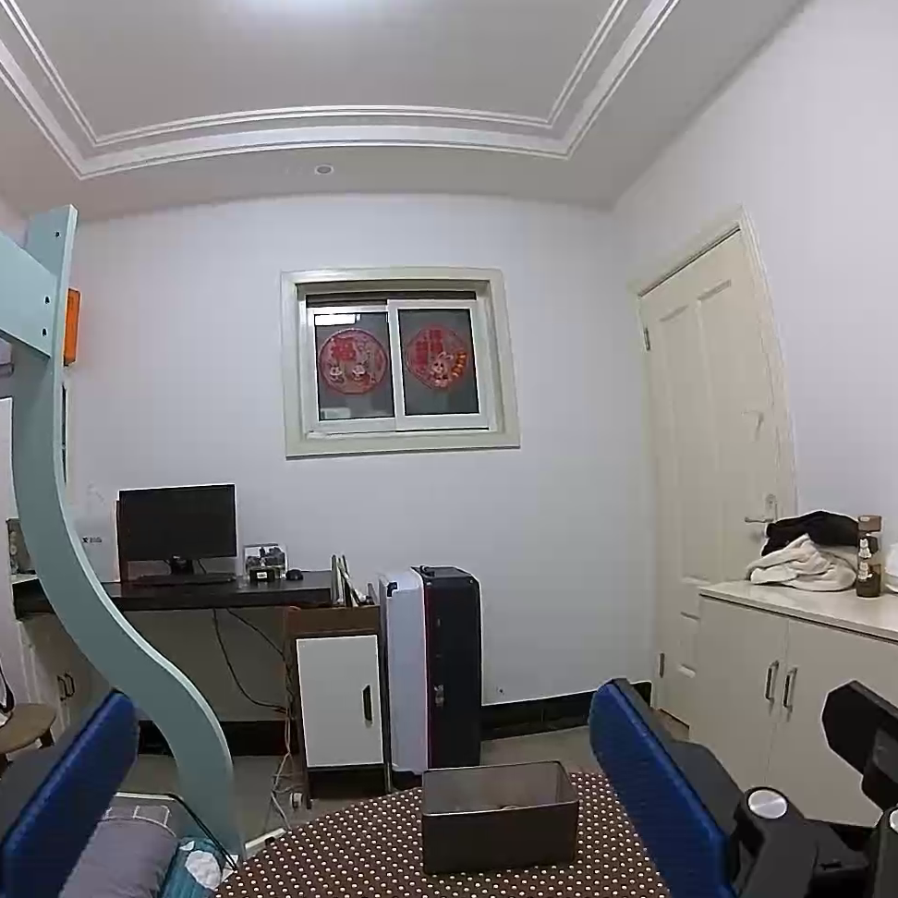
Q: To look directly at the monitor at (173,527), should a person facing the camera head-on turn left or right?
A: Right
Q: Is it a mistake to try to cover the dark box at (511,815) with a cloth cut exactly to the outline of the monitor at (173,527)?
A: No
Q: If the monitor at (173,527) swapped spots with whatever lies at the centre of the frame, would the centre item head right or left?
A: Left
Q: If each had a box made to fit it snugly and you swapped their boxes, which would rattle around loosely, the monitor at (173,527) or the dark box at (511,815)?
A: The dark box
